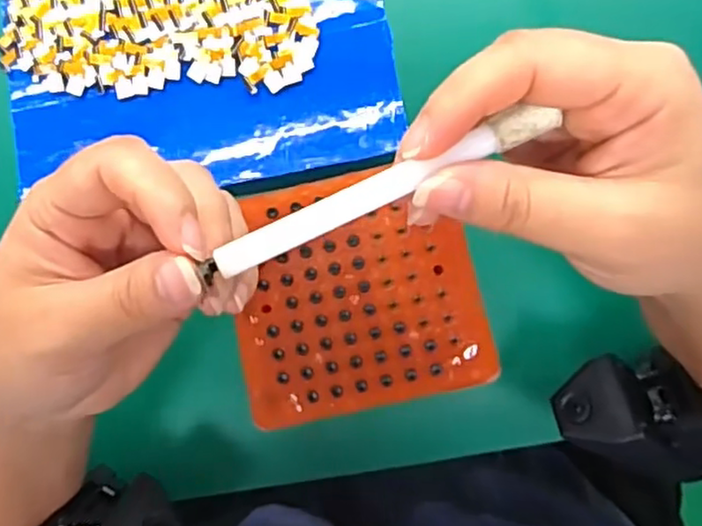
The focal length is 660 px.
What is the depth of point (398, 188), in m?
0.175
